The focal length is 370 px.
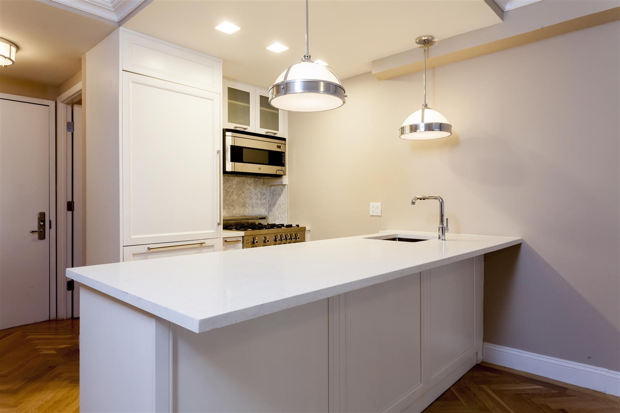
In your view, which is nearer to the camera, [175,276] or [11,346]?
[175,276]

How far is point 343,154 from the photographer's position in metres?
3.60

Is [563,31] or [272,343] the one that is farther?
[563,31]

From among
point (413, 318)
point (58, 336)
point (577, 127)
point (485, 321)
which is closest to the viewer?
point (413, 318)

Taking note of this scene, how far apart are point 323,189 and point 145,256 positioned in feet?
5.94

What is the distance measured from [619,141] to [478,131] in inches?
32.4

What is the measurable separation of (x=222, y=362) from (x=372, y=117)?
2.72 meters

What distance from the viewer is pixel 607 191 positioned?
2.22 metres

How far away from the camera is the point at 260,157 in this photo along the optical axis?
3742 mm

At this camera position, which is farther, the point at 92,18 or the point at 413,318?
the point at 92,18

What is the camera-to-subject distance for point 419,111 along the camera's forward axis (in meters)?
2.56

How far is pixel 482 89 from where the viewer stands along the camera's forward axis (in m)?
2.73

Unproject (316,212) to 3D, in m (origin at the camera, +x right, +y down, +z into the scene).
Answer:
(0.07, 0.06, 3.86)

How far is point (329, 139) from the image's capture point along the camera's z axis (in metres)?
3.71

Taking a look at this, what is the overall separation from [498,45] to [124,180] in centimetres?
277

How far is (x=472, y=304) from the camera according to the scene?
2.53 meters

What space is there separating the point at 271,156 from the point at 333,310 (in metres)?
2.63

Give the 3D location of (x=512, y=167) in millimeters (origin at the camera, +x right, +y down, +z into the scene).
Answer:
(1417, -276, 2588)

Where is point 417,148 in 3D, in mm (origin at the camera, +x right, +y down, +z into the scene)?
(893, -486, 3076)

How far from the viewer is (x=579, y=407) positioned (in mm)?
2051

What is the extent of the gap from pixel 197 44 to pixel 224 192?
4.96 ft

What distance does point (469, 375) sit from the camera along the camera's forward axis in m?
2.45

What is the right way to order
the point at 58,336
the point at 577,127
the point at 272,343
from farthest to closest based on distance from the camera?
1. the point at 58,336
2. the point at 577,127
3. the point at 272,343
